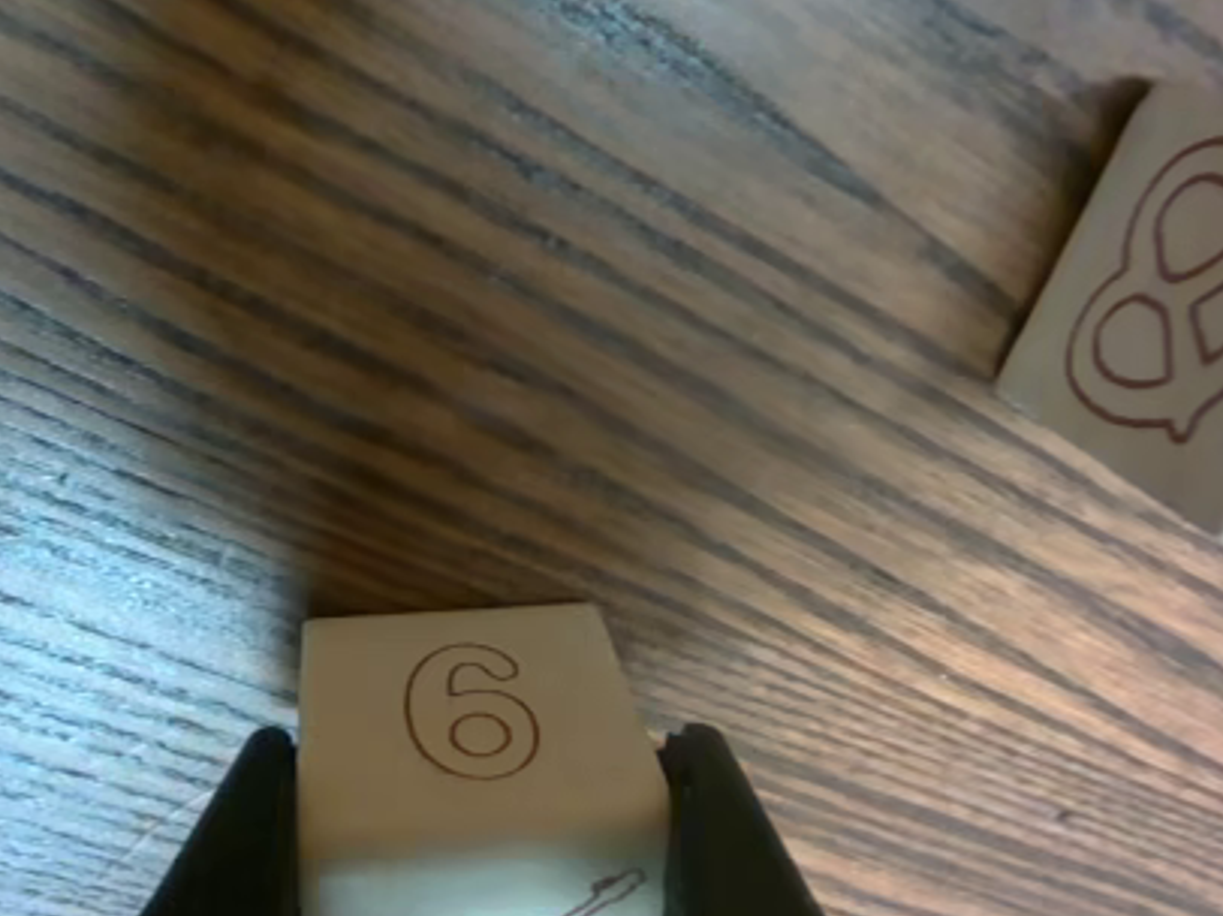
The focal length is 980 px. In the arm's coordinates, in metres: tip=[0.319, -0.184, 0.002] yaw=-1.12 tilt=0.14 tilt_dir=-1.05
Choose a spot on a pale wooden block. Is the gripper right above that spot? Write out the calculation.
Pale wooden block: at (480, 781)
Spot straight below the gripper: (457, 785)
Error right in the picture ~ 0.000 m
Error up in the picture ~ 0.013 m
Picture right, in the arm's axes = (cos(yaw), sin(yaw)) = (cos(-1.12), sin(-1.12)) = (0.436, -0.900)
Picture up, in the arm's axes = (-sin(yaw), cos(yaw)) = (0.900, 0.436)
Move = error right * picture right + error up * picture up = 0.000 * (0.436, -0.900) + 0.013 * (0.900, 0.436) = (0.012, 0.006) m
Goal = tip + move = (0.319, -0.184) + (0.012, 0.006) = (0.331, -0.178) m
Length of the move = sqrt(0.012**2 + 0.006**2) = 0.013 m
Lined up (within 0.02 m)? 0.013 < 0.02, so yes
